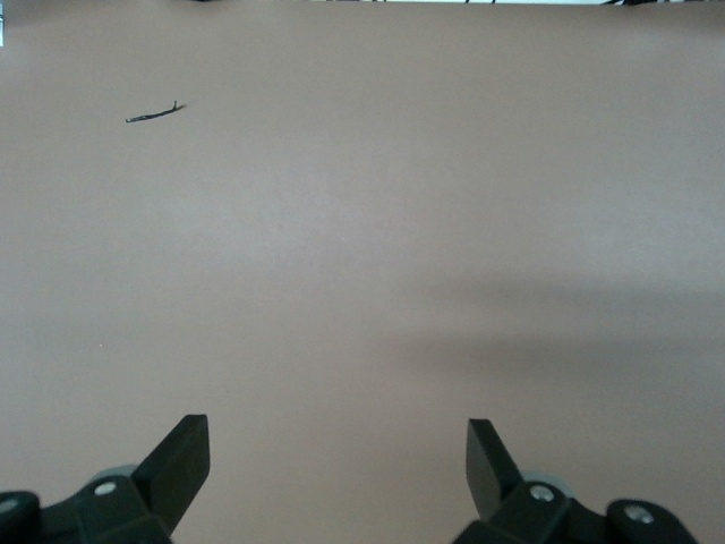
[request] how far apart pixel (529, 264) and pixel (476, 499)
In millimetres, please. Roughly is fine.
[reply] 487mm
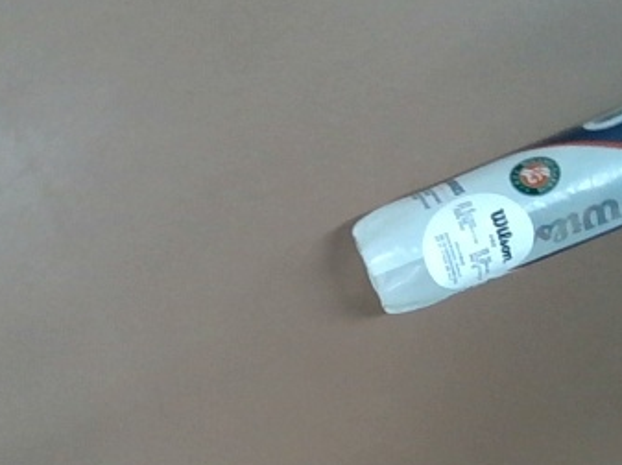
[request] how far apart pixel (395, 351) and pixel (253, 172)
In millimetres, please. Roughly is fine.
[reply] 175mm
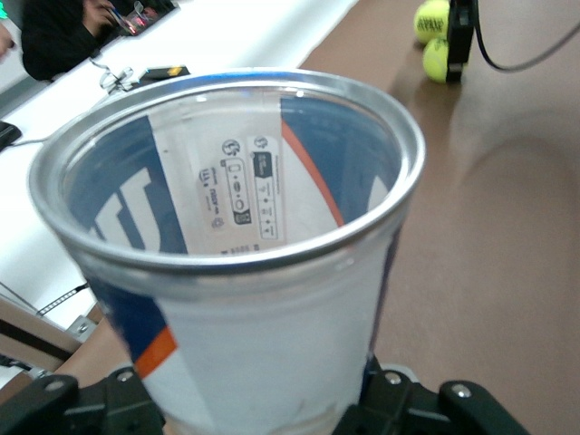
[request] how far apart pixel (316, 43) and pixel (451, 187)
In millimetres, please. Roughly is fine.
[reply] 512mm
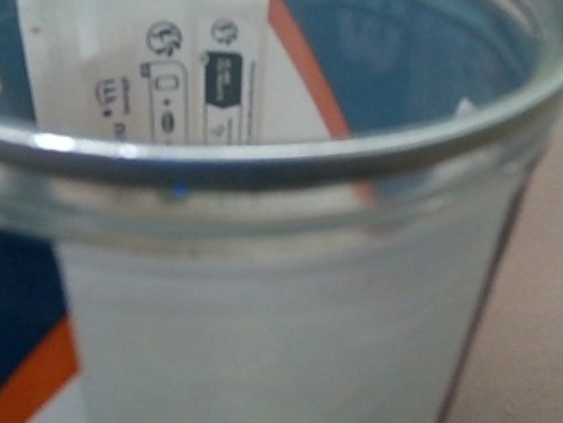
[request] how far apart pixel (320, 203) and pixel (4, 301)
In millimetres, please. Roughly is fine.
[reply] 36mm
